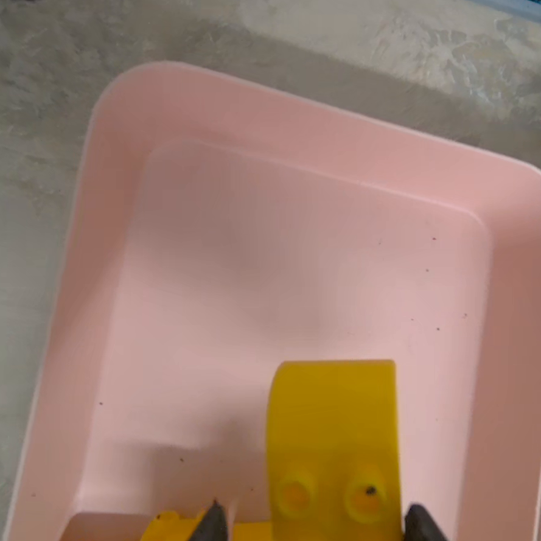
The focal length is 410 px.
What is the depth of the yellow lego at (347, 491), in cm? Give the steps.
Actual size ≈ 2.8 cm
Edges: (270, 496), (400, 489)
Apparent size = √((400 - 270)² + (496 - 489)²) = 130 px
Depth = focal length · actual size / apparent size = 410 · 2.8 / 130 = 8.8 cm
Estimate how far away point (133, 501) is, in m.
0.167
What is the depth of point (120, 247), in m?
0.167
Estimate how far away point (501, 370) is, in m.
0.187
